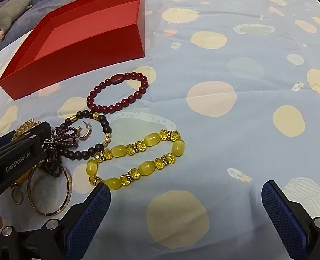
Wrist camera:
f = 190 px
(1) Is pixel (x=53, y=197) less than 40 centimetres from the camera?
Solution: yes
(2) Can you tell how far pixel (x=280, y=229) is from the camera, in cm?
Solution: ~7.3 centimetres
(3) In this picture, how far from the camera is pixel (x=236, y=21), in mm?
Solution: ~244 millimetres
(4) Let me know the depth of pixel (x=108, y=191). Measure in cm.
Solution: ~11.7 centimetres
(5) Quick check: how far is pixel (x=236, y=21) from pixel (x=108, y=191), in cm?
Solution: ~29.1 centimetres
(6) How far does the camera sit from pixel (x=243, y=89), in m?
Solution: ~0.174 metres
